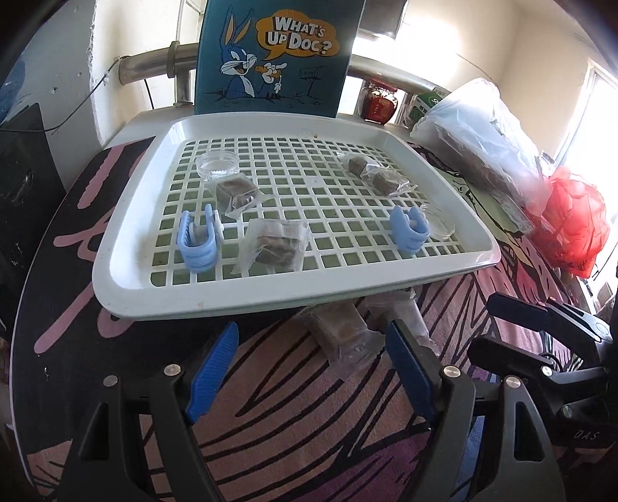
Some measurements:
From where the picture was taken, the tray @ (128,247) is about 0.112 metres away.
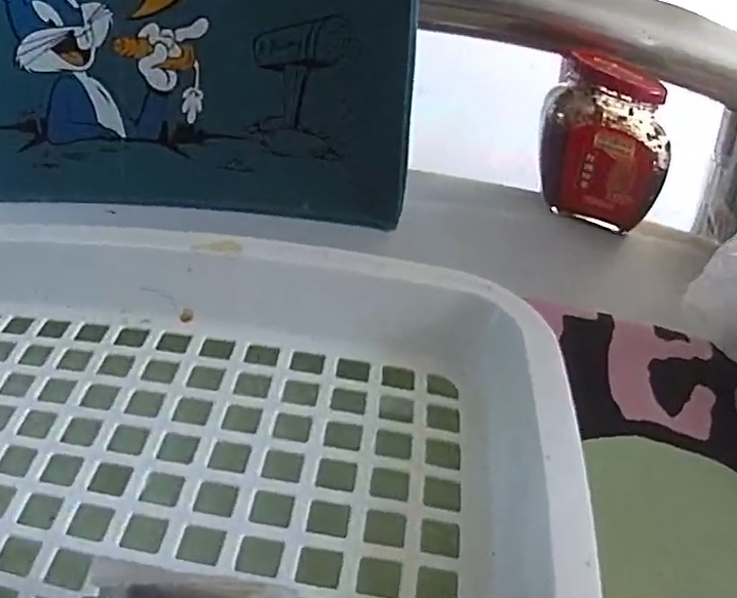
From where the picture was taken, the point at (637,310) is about 0.310 metres away.
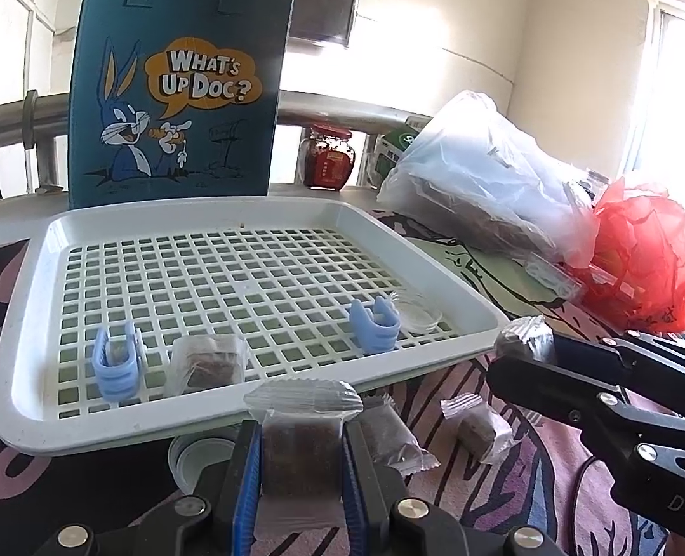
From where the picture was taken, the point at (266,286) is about 0.283 metres away.
